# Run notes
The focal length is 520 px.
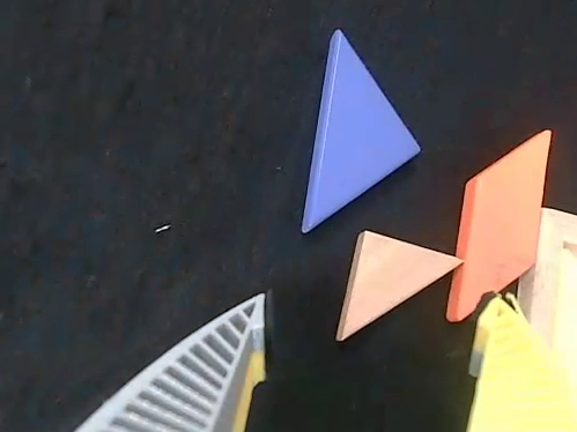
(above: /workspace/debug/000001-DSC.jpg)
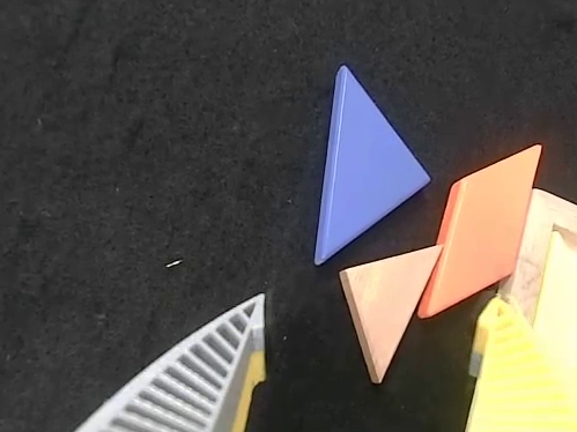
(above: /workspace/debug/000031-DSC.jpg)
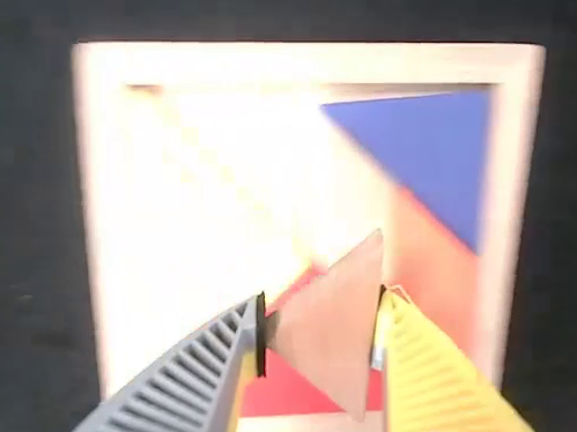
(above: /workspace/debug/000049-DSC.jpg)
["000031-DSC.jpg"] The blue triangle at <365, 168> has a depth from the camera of 16.5 centimetres.
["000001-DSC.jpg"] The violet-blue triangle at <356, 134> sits 16.5 centimetres from the camera.
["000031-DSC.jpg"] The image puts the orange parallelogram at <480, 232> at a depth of 16.8 centimetres.
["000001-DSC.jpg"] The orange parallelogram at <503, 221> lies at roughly 17.8 centimetres from the camera.
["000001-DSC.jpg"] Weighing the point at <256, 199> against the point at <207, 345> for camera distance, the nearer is the point at <207, 345>.
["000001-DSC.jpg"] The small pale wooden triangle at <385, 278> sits 16.6 centimetres from the camera.
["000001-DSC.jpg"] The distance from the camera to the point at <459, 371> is 16.8 centimetres.
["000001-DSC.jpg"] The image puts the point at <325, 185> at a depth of 16.1 centimetres.
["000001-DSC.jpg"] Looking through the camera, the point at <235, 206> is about 16.3 centimetres away.
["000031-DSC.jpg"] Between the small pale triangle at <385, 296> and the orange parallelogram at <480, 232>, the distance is 3.9 centimetres.
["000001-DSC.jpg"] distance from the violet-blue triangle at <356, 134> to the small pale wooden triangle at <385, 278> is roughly 4.7 centimetres
